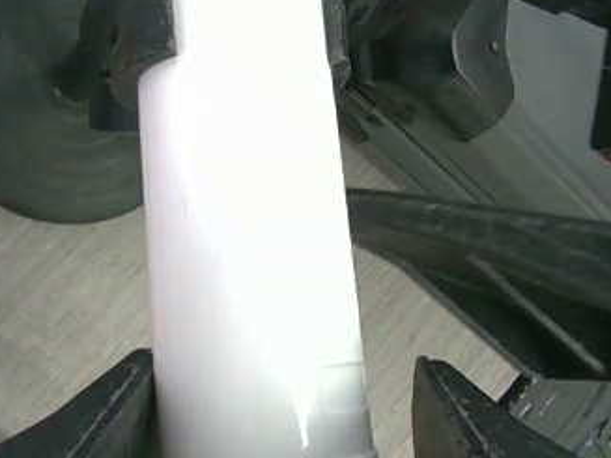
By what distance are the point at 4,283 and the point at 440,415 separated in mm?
275

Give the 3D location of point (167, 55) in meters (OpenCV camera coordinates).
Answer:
(-0.022, -0.027, 0.129)

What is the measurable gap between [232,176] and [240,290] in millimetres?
18

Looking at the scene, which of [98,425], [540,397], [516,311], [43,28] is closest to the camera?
[98,425]

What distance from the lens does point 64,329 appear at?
0.355m

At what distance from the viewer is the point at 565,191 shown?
1.101 feet

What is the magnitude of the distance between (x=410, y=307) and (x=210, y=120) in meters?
0.319

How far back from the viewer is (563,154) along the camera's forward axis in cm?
33.2

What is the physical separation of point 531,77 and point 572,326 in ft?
0.521

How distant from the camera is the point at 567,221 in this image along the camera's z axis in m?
0.165

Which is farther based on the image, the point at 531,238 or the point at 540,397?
the point at 540,397

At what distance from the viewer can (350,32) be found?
13.50 inches

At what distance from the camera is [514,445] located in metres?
0.095

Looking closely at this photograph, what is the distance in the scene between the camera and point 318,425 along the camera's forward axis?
4.65 inches

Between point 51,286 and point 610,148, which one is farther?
point 51,286

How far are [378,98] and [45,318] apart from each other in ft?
0.563

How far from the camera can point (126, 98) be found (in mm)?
142

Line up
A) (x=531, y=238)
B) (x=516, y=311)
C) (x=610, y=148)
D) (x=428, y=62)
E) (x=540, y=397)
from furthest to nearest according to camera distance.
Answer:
(x=540, y=397)
(x=428, y=62)
(x=610, y=148)
(x=516, y=311)
(x=531, y=238)

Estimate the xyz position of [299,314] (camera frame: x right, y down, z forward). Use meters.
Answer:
(-0.001, 0.013, 0.122)

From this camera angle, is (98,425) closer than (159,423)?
Yes

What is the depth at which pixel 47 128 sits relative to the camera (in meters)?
0.332

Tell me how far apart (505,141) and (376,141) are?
7.5 cm

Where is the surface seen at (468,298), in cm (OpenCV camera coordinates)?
(4.0, 1.7, 19.9)
